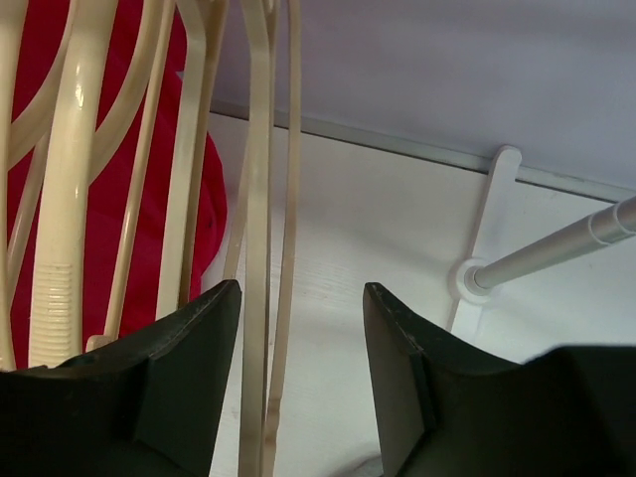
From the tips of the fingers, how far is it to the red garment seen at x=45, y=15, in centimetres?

around 21.7 cm

